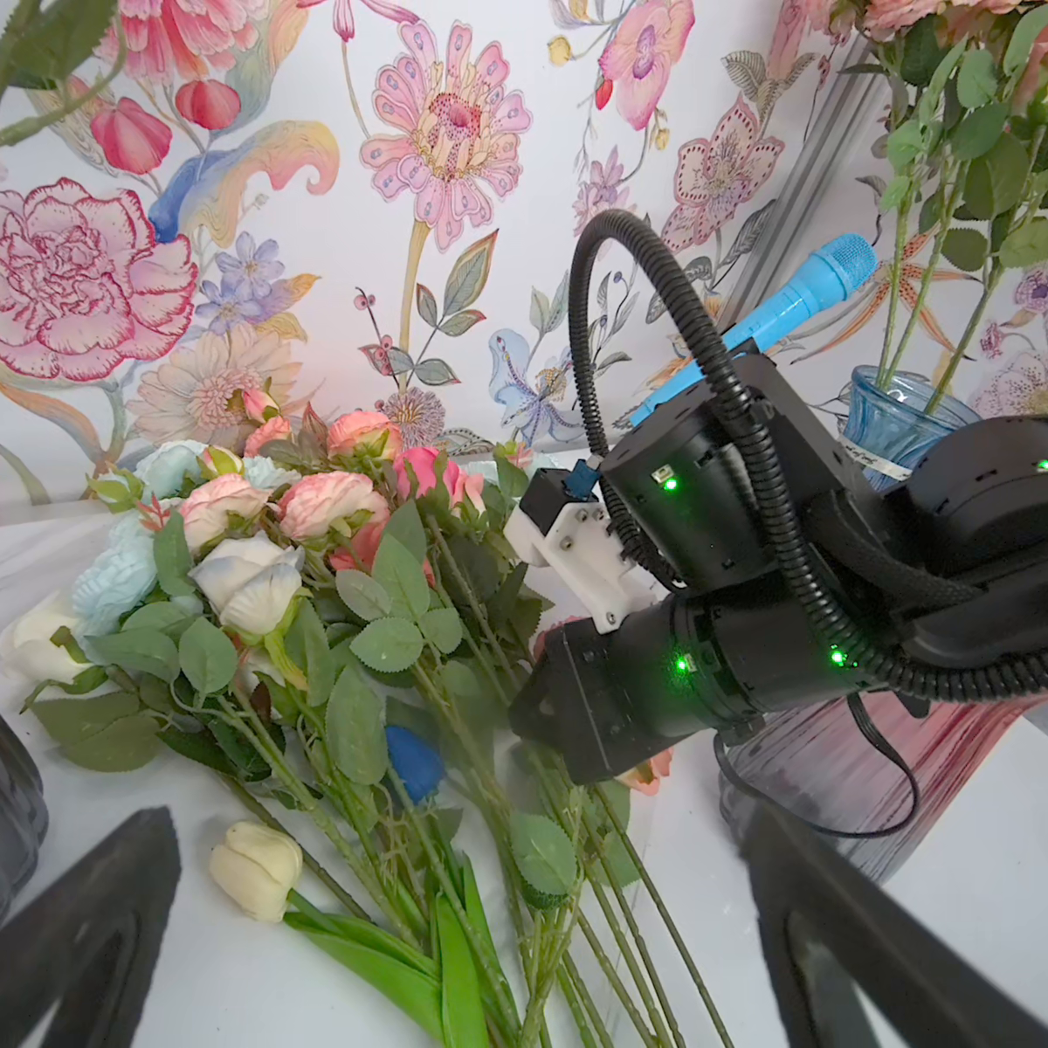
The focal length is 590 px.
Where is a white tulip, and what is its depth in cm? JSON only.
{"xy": [31, 657], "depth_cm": 32.4}
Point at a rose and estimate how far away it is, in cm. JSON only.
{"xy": [247, 576], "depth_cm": 33.1}
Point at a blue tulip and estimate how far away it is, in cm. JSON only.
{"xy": [416, 761], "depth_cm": 33.3}
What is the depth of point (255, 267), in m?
0.45
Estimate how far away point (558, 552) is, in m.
0.31
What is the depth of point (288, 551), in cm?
35.4
